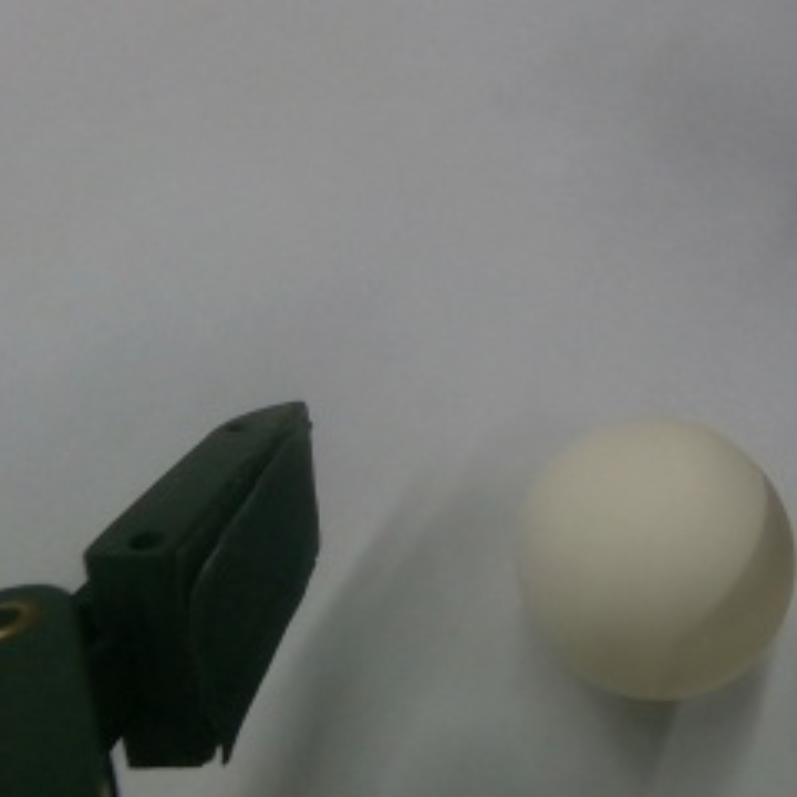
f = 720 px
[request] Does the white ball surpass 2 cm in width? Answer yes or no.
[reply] Yes.
